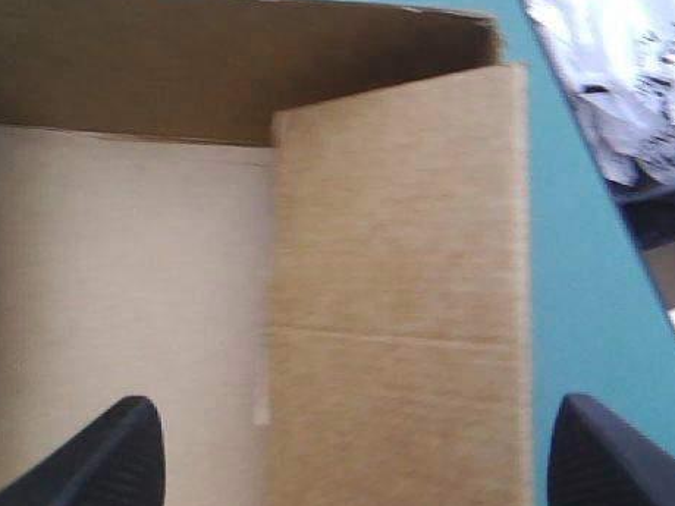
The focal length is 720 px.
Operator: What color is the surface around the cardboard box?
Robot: The surface around the box is teal blue.
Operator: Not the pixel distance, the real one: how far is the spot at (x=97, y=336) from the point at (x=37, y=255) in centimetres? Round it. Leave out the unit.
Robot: 4
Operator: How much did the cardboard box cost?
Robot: Can't tell from the photo.
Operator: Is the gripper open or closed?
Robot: The gripper is open, with its two dark fingers wide apart.
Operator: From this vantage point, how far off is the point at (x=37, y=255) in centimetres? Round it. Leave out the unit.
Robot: 31
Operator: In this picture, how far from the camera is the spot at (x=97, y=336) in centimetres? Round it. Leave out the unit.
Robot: 30
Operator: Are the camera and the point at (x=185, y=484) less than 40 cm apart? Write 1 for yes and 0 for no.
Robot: 1
